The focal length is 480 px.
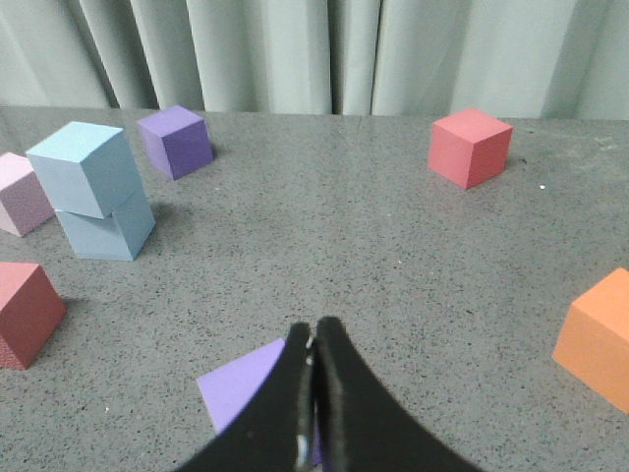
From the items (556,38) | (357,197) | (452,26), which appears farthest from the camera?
(452,26)

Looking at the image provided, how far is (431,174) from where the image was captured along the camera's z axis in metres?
0.574

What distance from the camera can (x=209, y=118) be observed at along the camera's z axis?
2.369ft

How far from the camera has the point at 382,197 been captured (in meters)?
0.545

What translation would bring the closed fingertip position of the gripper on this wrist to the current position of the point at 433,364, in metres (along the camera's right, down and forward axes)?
(0.091, 0.076, 0.258)

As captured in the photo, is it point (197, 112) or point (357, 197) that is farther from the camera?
point (197, 112)

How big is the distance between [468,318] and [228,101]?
0.499m

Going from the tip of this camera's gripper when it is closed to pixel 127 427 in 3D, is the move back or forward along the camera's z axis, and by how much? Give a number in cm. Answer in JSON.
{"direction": "forward", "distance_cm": 23.3}

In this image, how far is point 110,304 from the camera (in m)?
0.443

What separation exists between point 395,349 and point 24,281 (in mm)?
299

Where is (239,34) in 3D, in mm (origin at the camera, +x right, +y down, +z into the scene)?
(-103, -270, 694)

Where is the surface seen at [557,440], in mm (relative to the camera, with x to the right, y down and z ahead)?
(163, 143, 323)

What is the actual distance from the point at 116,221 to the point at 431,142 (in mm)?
352

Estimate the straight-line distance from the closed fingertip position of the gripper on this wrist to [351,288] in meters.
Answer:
0.327

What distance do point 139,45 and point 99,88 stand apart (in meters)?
0.092

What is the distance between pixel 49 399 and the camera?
1.215 feet

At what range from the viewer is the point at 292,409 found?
0.077 metres

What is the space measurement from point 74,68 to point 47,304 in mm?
465

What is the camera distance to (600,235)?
0.476 metres

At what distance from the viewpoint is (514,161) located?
58.4 centimetres

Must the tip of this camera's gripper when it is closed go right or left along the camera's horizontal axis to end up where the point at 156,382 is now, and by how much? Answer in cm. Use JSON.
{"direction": "left", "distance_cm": 12.3}

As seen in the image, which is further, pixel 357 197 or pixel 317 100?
pixel 317 100

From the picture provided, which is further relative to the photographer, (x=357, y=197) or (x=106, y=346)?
(x=357, y=197)

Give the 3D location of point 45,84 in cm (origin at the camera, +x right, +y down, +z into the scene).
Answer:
(-41.7, -22.0, 76.7)

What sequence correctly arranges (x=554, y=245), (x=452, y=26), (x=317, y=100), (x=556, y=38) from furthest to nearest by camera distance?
(x=317, y=100)
(x=452, y=26)
(x=556, y=38)
(x=554, y=245)

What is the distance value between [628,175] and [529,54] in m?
0.198

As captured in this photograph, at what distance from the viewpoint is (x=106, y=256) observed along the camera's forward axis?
487 millimetres
